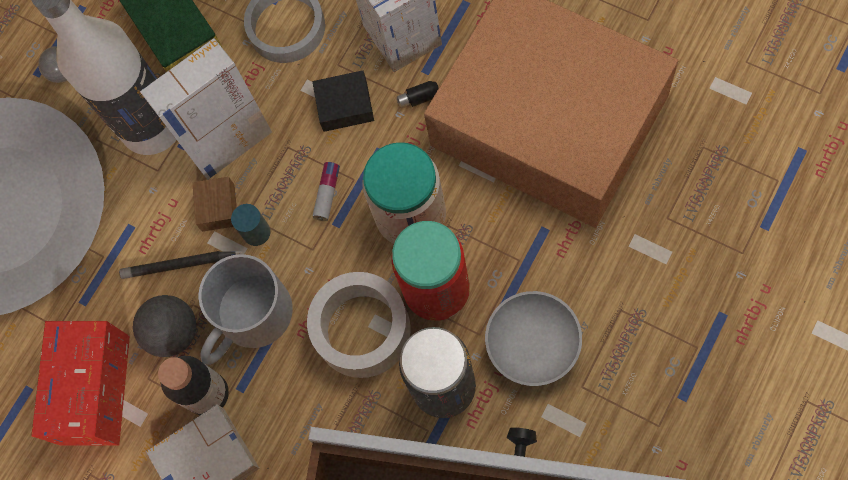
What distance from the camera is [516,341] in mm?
1202

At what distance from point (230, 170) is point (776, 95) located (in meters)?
0.62

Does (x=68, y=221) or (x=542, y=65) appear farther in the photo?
(x=68, y=221)

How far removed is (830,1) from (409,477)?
730 mm

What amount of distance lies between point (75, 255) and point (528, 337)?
1.679 ft

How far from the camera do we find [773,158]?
4.078 feet

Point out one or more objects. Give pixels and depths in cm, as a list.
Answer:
- block (214, 203): 125.6 cm
- ball (164, 326): 117.8 cm

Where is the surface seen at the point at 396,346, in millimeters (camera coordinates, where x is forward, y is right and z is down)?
(1167, -28, 110)

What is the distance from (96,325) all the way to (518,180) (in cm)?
47.3

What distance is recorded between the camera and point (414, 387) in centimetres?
105.6

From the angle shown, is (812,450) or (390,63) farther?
(390,63)

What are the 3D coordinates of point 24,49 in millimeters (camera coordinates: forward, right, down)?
(1367, -484, -231)

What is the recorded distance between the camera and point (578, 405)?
1.18 m

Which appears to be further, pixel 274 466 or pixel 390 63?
pixel 390 63

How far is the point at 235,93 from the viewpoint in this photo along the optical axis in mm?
1183

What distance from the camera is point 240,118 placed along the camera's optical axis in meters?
1.23

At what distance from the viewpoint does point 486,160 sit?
1225 mm

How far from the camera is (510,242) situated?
4.069 feet
